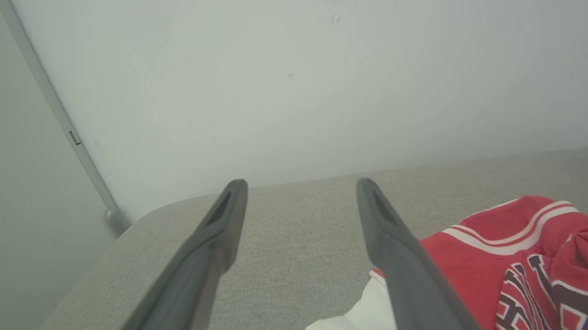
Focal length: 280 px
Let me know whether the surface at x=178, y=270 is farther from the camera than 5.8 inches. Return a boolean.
False
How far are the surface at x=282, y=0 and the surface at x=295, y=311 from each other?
Around 21.1 inches.
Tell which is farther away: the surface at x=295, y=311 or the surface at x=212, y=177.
The surface at x=212, y=177.
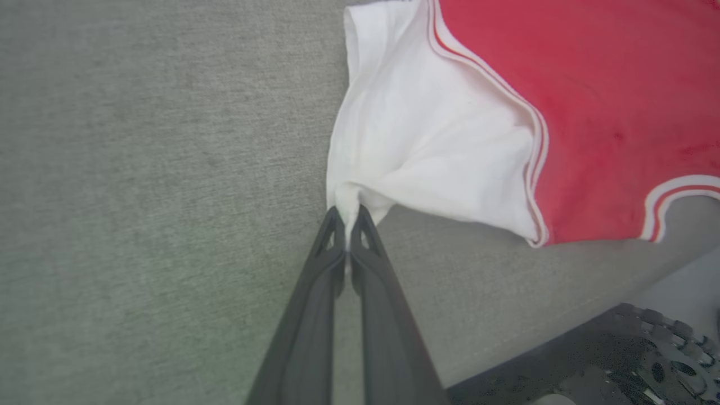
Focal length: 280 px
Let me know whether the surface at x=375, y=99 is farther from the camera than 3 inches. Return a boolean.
True
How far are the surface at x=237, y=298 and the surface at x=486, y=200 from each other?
Around 4.7 inches.
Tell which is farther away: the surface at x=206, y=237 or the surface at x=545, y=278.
The surface at x=545, y=278.
